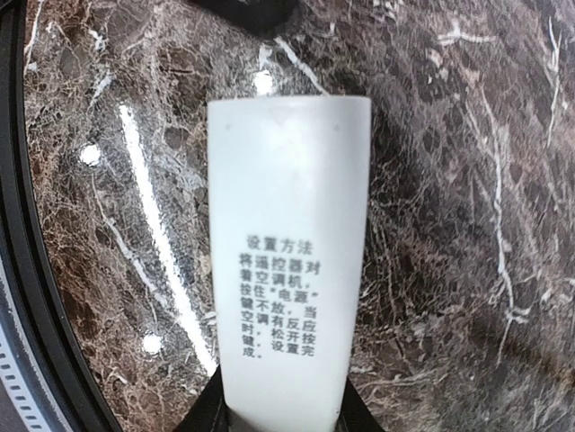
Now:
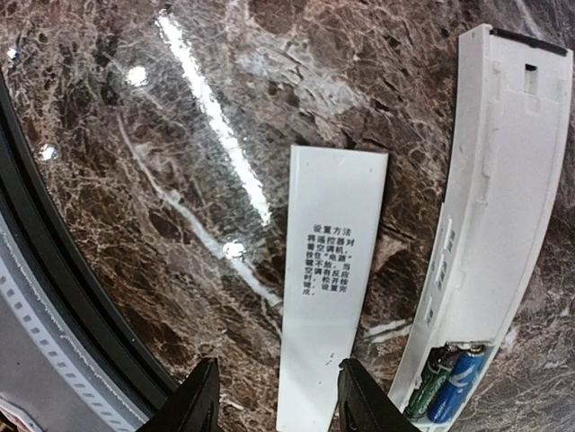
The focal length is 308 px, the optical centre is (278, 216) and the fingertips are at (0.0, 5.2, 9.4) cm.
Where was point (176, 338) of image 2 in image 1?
[91, 315]
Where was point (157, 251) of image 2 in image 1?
[94, 252]
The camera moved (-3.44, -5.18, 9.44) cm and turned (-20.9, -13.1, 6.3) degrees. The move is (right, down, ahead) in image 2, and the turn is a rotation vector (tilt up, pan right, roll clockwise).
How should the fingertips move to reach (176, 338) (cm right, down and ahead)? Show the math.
In image 1: (91, 315)
Lens distortion: too large to triangulate
Depth ≈ 13.5 cm
Right of the camera ≈ -4.9 cm
Down from the camera ≈ 5.9 cm
From the fingertips = (right, down, depth) − fingertips = (-4.9, 5.9, 13.5) − (0.0, 5.2, 9.4) = (-4.9, 0.7, 4.1) cm
Would the fingertips close on that exact spot? no
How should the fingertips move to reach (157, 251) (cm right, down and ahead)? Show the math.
In image 1: (94, 252)
Lens distortion: too large to triangulate
Depth ≈ 11.8 cm
Right of the camera ≈ -4.9 cm
Down from the camera ≈ 1.4 cm
From the fingertips = (right, down, depth) − fingertips = (-4.9, 1.4, 11.8) − (0.0, 5.2, 9.4) = (-4.9, -3.8, 2.4) cm
Would the fingertips close on that exact spot? no
